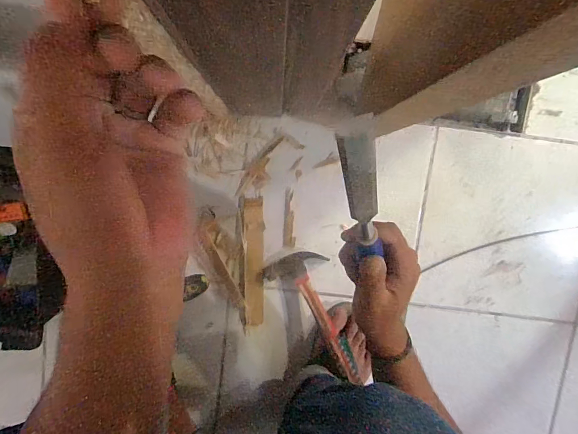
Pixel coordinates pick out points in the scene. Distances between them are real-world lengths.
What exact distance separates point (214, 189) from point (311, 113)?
0.20 meters

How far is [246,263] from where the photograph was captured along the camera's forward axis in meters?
0.60

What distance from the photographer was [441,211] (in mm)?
596

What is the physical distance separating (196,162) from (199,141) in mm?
34

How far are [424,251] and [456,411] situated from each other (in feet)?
0.94

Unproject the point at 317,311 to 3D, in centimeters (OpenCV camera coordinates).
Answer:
(4.5, 14.6, 56.6)

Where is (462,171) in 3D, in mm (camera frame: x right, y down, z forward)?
(280, -73, 587)

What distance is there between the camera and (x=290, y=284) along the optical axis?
1.955ft

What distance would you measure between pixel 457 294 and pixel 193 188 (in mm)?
464

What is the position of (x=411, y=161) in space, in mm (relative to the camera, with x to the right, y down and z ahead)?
(199, -91, 592)

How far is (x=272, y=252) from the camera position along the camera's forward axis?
596mm

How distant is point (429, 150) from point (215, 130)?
1.128ft

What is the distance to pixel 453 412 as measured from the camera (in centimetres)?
62.7

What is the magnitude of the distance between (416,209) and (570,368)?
1.244ft

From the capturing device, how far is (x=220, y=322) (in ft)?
2.00

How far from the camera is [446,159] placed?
0.59 meters

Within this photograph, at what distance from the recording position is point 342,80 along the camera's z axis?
0.57 m

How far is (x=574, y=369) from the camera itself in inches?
24.28
